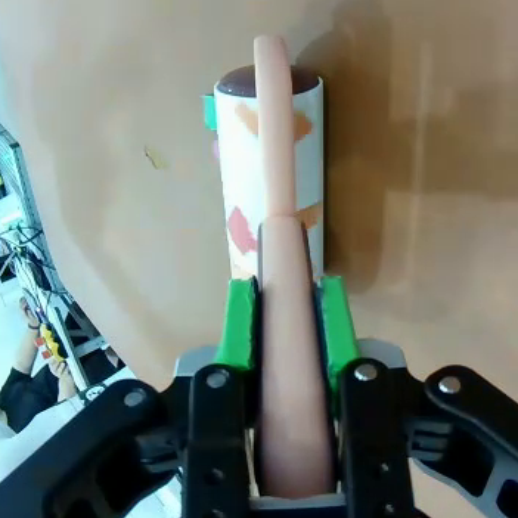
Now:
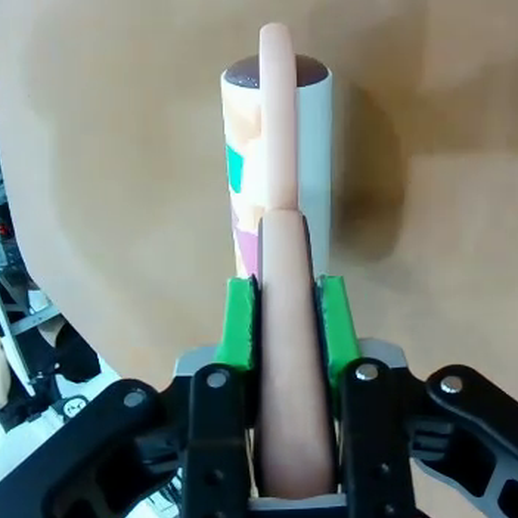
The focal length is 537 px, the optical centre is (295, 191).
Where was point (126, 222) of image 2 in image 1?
[96, 215]
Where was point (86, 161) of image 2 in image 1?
[72, 173]
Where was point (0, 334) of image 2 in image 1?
[64, 355]
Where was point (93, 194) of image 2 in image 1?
[79, 198]
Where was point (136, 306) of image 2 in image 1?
[112, 283]
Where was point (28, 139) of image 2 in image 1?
[43, 164]
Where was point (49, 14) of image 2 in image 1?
[40, 65]
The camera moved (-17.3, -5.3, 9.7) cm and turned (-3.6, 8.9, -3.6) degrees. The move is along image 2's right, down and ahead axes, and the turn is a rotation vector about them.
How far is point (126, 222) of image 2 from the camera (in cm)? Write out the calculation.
Same point in image 1: (96, 215)
Lens distortion: too large to triangulate
Depth by eye ≈ 45.8 cm
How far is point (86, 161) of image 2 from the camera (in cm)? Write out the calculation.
Same point in image 1: (72, 173)
Lens distortion: too large to triangulate
Depth by eye ≈ 48.7 cm
